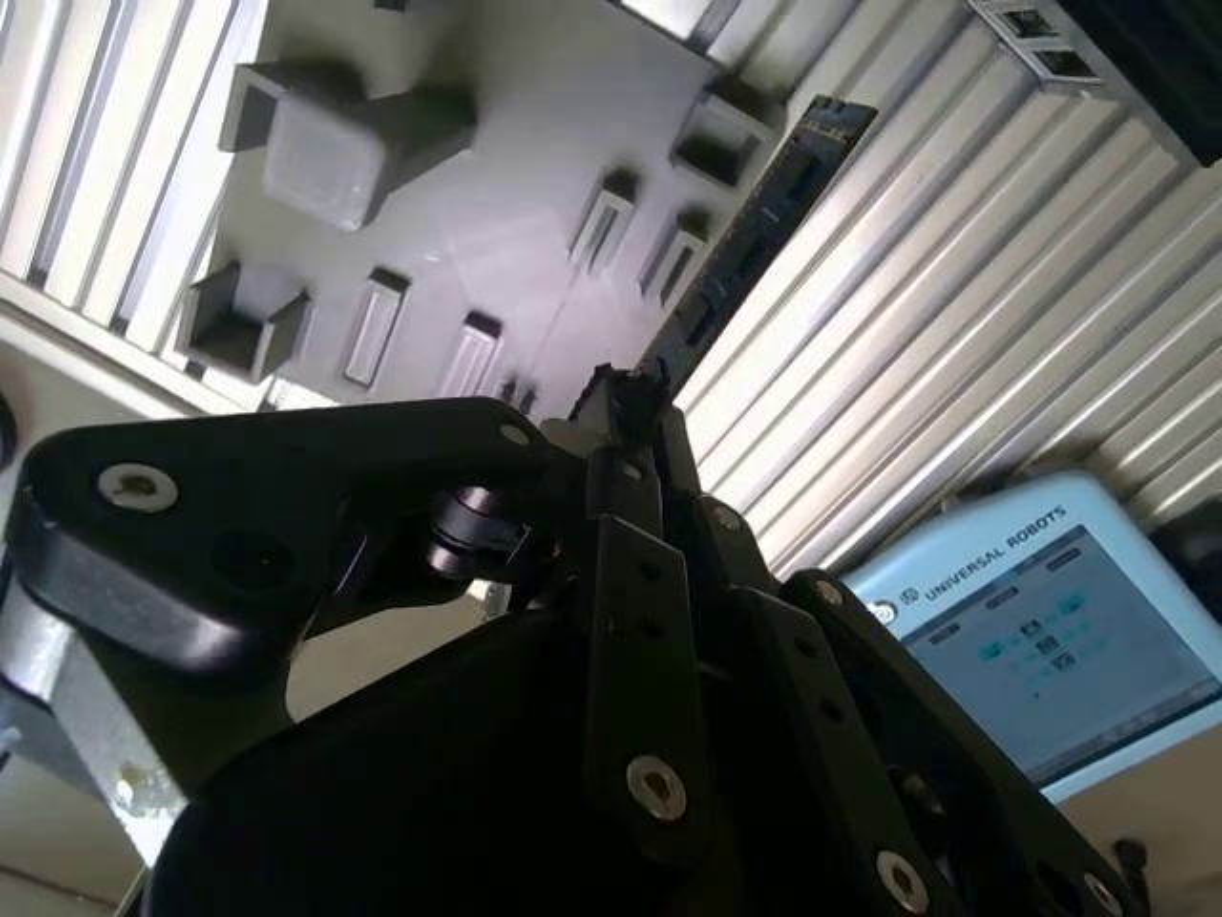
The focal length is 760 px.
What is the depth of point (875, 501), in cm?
40.3
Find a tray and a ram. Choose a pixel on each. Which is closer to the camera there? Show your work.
Tray: at (480, 155), depth ≈ 32.1 cm
Ram: at (764, 213), depth ≈ 14.4 cm
Compare the depths: 14.4 < 32.1
Closer to the camera: ram
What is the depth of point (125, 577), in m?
0.063
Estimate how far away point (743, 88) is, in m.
0.305
